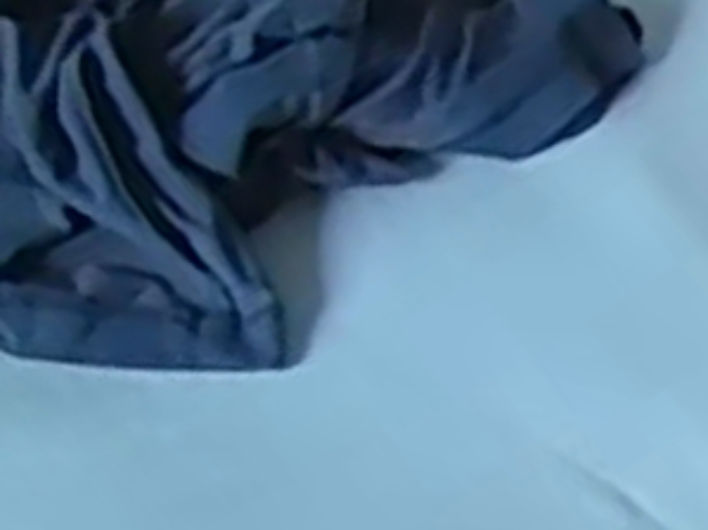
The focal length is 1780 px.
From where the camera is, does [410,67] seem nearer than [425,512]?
No

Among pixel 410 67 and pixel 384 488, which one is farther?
pixel 410 67

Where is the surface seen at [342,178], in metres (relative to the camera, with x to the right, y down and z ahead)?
(-0.003, -0.025, 0.517)

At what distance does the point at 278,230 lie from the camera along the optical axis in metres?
0.510

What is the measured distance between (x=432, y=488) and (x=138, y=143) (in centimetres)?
12.7

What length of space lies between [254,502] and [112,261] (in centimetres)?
9.0

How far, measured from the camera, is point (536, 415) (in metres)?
0.469

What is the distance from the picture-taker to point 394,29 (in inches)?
20.37

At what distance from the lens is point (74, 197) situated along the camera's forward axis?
1.633 feet

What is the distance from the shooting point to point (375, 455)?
0.465m

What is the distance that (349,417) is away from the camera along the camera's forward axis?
0.474 m

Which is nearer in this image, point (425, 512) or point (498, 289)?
point (425, 512)

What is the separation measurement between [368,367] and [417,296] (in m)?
0.028

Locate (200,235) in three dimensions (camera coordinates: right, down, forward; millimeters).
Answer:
(-42, -8, 488)

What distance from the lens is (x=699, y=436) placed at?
46.1 cm

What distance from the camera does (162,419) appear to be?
47.6cm

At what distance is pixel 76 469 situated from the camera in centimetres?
46.5

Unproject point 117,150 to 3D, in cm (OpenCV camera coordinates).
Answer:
(-6.6, -3.2, 49.2)

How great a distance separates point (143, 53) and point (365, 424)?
0.125 m

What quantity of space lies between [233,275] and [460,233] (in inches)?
2.69

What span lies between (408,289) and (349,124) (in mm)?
53
